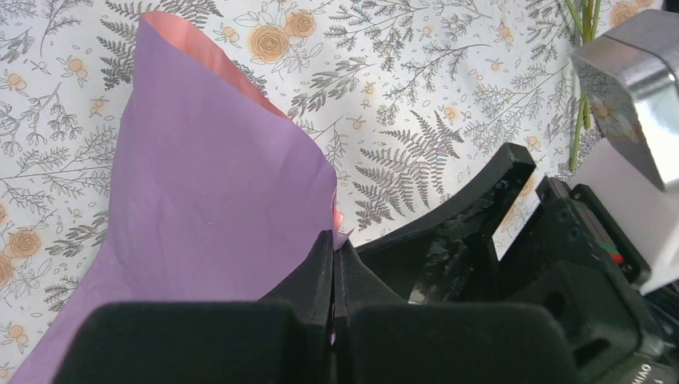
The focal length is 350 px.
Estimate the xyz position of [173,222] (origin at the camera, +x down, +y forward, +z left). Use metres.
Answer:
(0.023, 0.295, 0.145)

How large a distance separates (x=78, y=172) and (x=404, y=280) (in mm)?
345

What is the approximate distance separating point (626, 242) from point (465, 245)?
2.81 inches

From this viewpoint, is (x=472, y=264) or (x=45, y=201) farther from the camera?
(x=45, y=201)

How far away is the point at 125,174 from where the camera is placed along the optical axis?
0.314 meters

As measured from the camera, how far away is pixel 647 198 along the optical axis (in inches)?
4.10

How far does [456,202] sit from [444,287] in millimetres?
51

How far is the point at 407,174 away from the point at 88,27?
0.362 metres

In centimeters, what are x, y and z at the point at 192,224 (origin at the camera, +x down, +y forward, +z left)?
(2.4, 28.2, 12.2)

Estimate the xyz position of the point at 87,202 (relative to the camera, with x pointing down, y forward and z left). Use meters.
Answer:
(0.007, 0.344, 0.257)

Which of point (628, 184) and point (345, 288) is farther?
point (628, 184)

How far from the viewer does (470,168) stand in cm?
39.4

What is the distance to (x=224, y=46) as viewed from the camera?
35.8 cm

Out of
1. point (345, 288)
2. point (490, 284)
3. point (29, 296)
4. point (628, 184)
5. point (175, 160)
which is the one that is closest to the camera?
point (345, 288)

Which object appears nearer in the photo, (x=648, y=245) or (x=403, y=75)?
(x=648, y=245)

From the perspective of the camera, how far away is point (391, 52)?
38.0 centimetres

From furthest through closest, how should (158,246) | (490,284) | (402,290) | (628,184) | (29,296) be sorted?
(29,296), (158,246), (402,290), (490,284), (628,184)

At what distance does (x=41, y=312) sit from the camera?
1.118 feet

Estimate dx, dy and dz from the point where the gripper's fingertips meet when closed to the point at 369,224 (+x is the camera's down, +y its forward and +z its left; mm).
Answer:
(13, 231, -33)

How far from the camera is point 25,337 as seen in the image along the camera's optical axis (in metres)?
0.340

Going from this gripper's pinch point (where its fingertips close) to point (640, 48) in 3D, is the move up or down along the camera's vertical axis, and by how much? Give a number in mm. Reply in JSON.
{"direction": "up", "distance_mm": 58}

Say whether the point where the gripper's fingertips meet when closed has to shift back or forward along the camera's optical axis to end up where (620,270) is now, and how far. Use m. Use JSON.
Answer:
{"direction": "back", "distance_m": 0.054}

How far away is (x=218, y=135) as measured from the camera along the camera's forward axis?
0.787 ft

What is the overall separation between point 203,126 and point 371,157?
18.7cm

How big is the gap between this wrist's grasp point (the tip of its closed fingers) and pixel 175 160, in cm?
18.5

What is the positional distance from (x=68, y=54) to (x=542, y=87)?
20.26 inches

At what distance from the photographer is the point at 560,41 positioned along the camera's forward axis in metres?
0.405
